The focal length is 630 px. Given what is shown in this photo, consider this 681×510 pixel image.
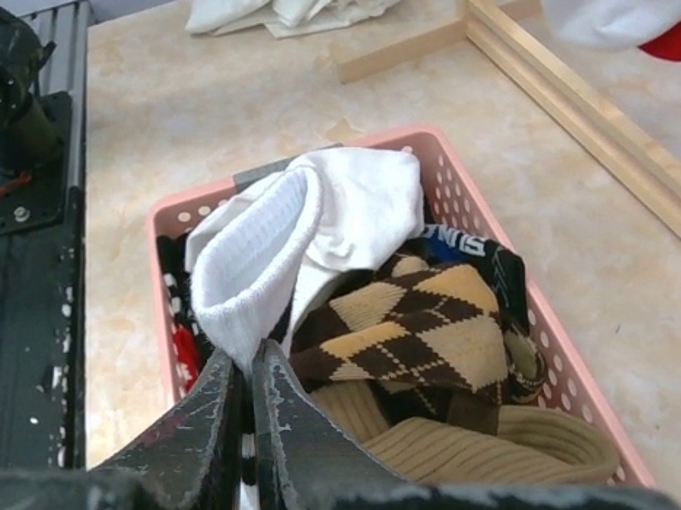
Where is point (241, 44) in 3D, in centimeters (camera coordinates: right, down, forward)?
(-11.0, -23.1, 68.8)

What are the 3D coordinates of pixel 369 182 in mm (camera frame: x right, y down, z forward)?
(16, -44, 388)

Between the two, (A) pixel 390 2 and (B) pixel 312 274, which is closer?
(B) pixel 312 274

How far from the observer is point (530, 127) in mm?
551

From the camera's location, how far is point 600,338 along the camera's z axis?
0.423 m

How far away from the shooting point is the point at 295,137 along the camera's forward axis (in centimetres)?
58.1

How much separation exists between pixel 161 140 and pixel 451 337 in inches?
15.78

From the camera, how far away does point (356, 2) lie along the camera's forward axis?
65.9 cm

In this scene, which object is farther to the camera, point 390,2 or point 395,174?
point 390,2

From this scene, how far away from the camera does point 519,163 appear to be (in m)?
0.526

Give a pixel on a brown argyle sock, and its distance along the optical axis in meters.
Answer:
[409, 315], 0.325 meters

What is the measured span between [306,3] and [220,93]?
13.1 cm

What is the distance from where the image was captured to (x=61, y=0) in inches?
31.29

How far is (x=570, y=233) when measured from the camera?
477mm

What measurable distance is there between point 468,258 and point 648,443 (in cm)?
14.6

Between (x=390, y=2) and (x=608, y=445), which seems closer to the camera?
(x=608, y=445)

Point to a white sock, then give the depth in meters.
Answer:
(306, 228), 0.151 meters

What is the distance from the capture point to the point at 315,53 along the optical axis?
0.658m

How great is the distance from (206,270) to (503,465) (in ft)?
0.660
